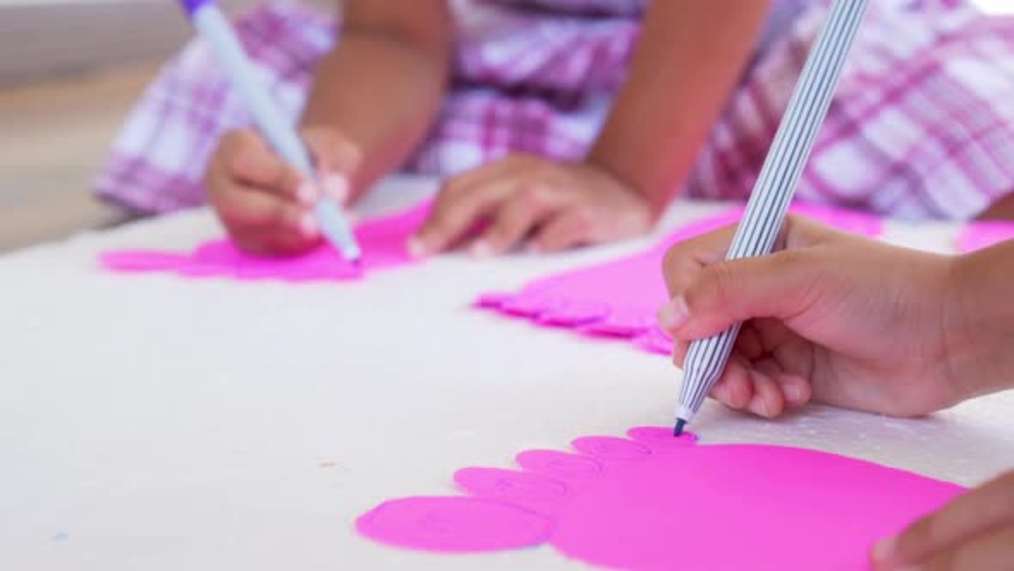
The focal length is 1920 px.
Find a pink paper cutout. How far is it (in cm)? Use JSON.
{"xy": [633, 284], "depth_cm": 81.7}
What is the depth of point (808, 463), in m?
0.607
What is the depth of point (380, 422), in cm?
64.7
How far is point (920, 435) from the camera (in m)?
0.632
